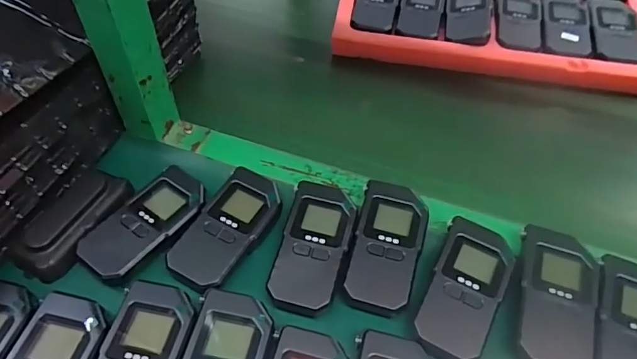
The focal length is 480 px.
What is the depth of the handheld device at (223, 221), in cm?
42.0
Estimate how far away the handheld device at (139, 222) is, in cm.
42.1
